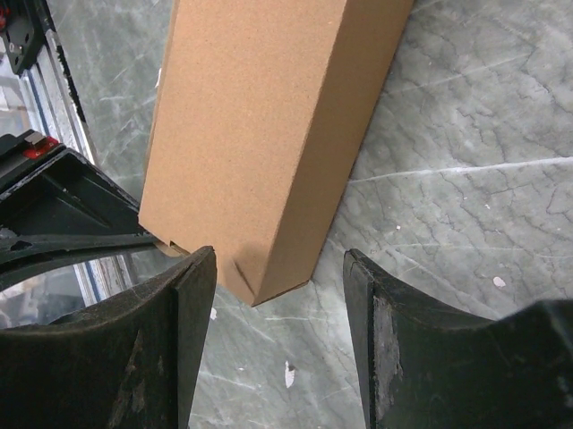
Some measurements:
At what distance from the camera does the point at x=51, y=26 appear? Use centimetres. 35.1 centimetres
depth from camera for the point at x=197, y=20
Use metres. 0.160 metres
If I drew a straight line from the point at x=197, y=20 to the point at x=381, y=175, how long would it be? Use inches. 4.4 inches
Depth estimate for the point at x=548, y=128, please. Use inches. 5.3 inches
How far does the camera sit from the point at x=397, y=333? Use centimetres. 7.8 centimetres
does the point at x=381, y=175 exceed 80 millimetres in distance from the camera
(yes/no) yes
